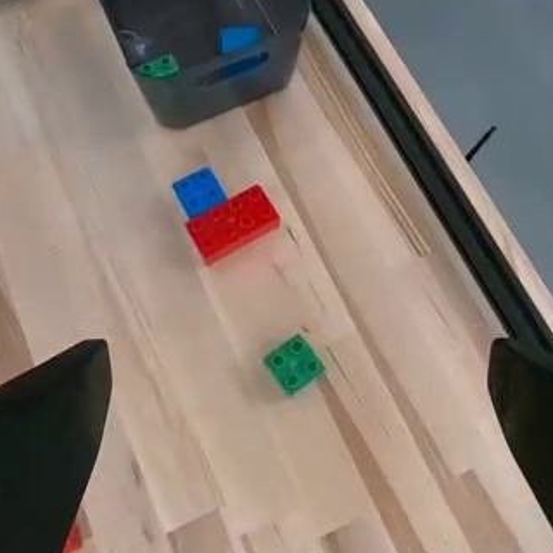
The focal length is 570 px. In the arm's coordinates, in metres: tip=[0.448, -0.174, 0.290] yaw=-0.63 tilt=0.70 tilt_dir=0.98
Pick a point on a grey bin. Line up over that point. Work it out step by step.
Grey bin: pixel (208, 31)
Spot straight below the gripper: (285, 435)
Gap right in the image ≈ -0.060 m
Gap up in the image ≈ 0.333 m
Image right, in the arm's axes = (cos(yaw), sin(yaw)) = (cos(-0.63), sin(-0.63)) = (0.808, -0.589)
Image up, in the arm's axes = (-sin(yaw), cos(yaw)) = (0.589, 0.808)
Move = gap right × image right + gap up × image up = -0.060 × (0.808, -0.589) + 0.333 × (0.589, 0.808) = (0.148, 0.304) m
Target = tip + move = (0.448, -0.174) + (0.148, 0.304) = (0.596, 0.130) m
Distance to move = √(0.148² + 0.304²) = 0.338 m
Lined up to begin with (within 0.02 m)? 0.338 ≥ 0.02, so no
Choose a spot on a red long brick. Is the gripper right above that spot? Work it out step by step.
Red long brick: pixel (234, 223)
Spot straight below the gripper: (285, 435)
Gap right in the image ≈ -0.035 m
Gap up in the image ≈ 0.148 m
Image right, in the arm's axes = (cos(yaw), sin(yaw)) = (cos(-0.63), sin(-0.63)) = (0.808, -0.589)
Image up, in the arm's axes = (-sin(yaw), cos(yaw)) = (0.589, 0.808)
Move = gap right × image right + gap up × image up = -0.035 × (0.808, -0.589) + 0.148 × (0.589, 0.808) = (0.059, 0.140) m
Target = tip + move = (0.448, -0.174) + (0.059, 0.140) = (0.507, -0.034) m
Distance to move = √(0.059² + 0.140²) = 0.152 m
Lined up (within 0.02 m)? 0.152 ≥ 0.02, so no
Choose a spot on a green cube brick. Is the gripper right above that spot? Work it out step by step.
Green cube brick: pixel (292, 363)
Spot straight below the gripper: (285, 435)
Gap right in the image ≈ 0.006 m
Gap up in the image ≈ 0.046 m
Image right, in the arm's axes = (cos(yaw), sin(yaw)) = (cos(-0.63), sin(-0.63)) = (0.808, -0.589)
Image up, in the arm's axes = (-sin(yaw), cos(yaw)) = (0.589, 0.808)
Move = gap right × image right + gap up × image up = 0.006 × (0.808, -0.589) + 0.046 × (0.589, 0.808) = (0.032, 0.034) m
Target = tip + move = (0.448, -0.174) + (0.032, 0.034) = (0.480, -0.140) m
Distance to move = √(0.032² + 0.034²) = 0.047 m
Lined up (within 0.02 m)? 0.047 ≥ 0.02, so no
